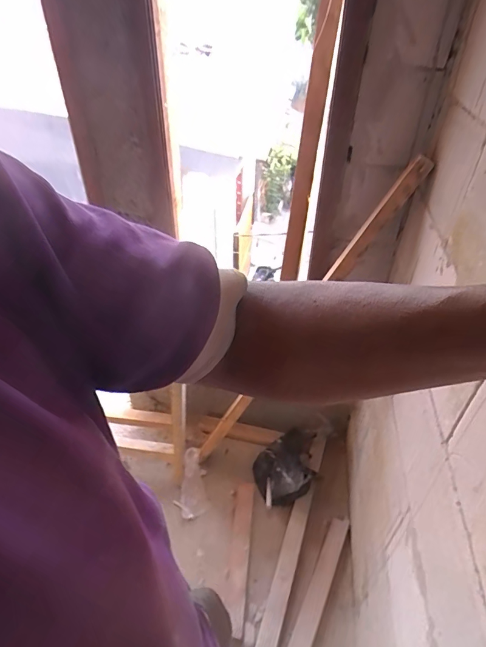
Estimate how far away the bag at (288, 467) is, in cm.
148.4
